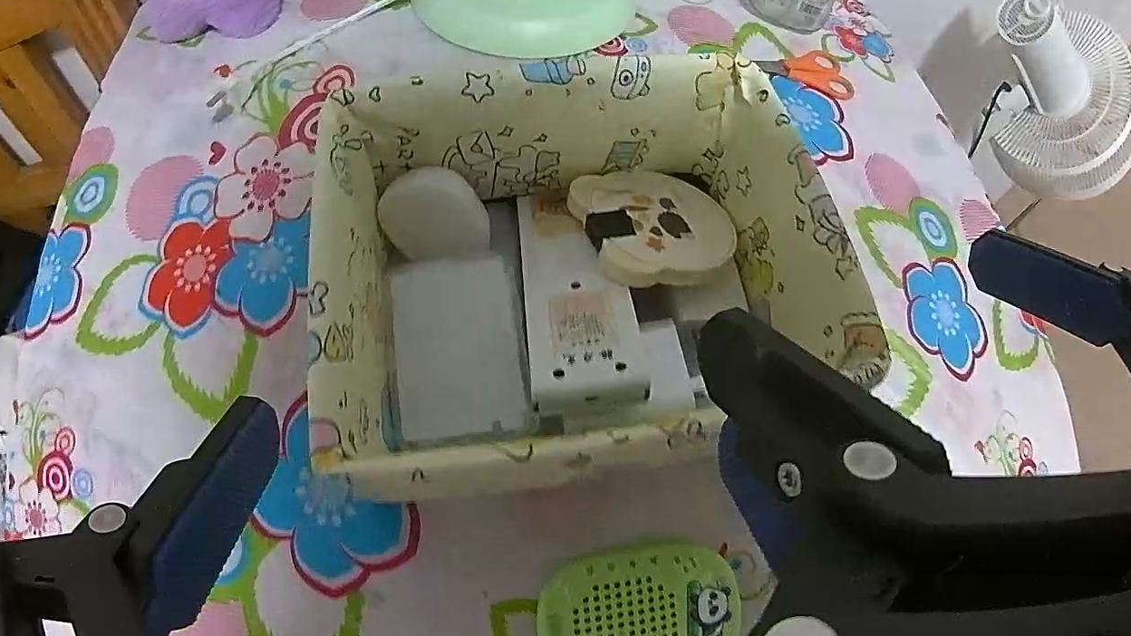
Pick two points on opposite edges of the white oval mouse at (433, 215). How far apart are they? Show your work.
Real size ≈ 4.2 cm
Edges: (431, 167), (435, 259)
Size in pixels = √((435 − 431)² + (259 − 167)²) = 92 px
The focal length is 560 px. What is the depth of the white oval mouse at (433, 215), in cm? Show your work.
Distance from the camera = focal length × real size ÷ size in pixels = 560 × 4.2 ÷ 92 = 25.6 cm
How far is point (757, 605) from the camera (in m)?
0.20
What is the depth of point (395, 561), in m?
0.21
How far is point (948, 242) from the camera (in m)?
0.30
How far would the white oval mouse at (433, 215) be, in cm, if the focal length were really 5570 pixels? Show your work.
Distance from the camera = focal length × real size ÷ size in pixels = 5570 × 4.2 ÷ 92 = 254.3 cm
